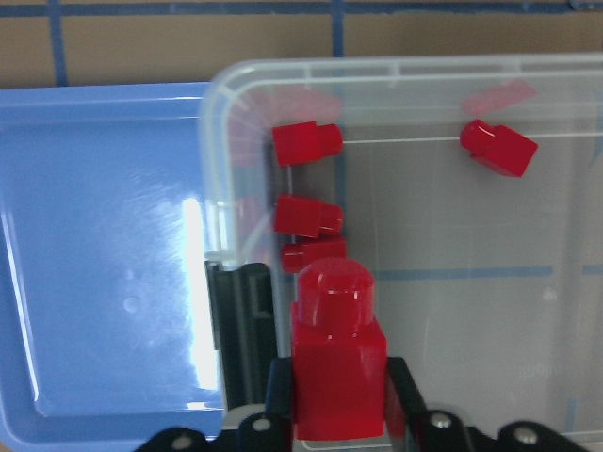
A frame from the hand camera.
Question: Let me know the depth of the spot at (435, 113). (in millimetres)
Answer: 369 millimetres

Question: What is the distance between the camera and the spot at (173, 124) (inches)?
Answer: 15.1 inches

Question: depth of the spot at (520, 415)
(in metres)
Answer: 0.450 metres

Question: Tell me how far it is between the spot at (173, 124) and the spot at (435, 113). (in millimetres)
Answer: 226 millimetres

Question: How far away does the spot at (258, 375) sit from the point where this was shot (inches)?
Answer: 9.6 inches

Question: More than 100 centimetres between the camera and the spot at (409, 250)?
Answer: No

